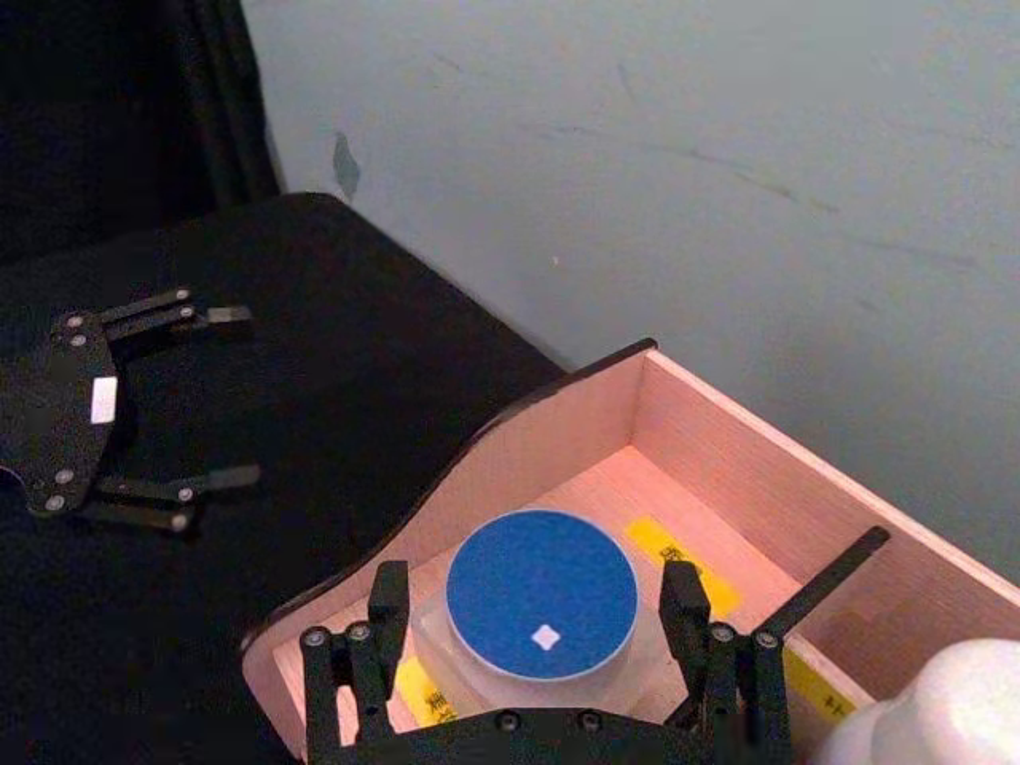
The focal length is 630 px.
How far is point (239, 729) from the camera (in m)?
0.28
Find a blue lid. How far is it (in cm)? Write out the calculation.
Location: (542, 576)
Opposite edges: (445, 595), (638, 595)
Apparent size = 638 − 445 = 193 px
Real size ≈ 5.2 cm
Depth = focal length × real size ÷ apparent size = 630 × 5.2 ÷ 193 = 17.0 cm
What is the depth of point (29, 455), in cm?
22.6
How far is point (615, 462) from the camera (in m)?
0.28
